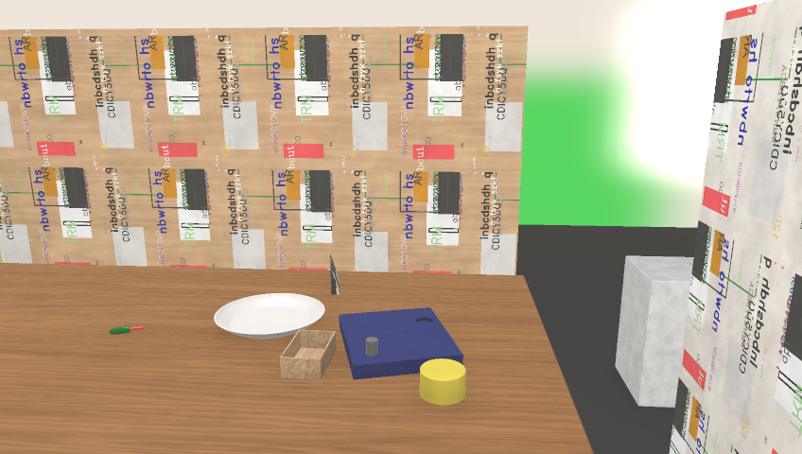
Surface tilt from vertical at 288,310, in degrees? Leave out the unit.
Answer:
88
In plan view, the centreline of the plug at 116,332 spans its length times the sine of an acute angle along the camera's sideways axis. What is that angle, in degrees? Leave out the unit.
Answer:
71
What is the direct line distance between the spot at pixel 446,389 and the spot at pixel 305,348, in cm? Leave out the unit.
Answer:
22.5
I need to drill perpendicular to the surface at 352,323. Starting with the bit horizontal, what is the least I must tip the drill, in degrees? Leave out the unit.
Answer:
90
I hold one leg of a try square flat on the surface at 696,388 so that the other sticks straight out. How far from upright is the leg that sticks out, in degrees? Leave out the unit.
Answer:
90
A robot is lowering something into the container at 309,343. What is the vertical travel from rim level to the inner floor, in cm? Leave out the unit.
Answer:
2.5
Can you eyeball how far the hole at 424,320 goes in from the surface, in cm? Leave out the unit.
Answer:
0.5
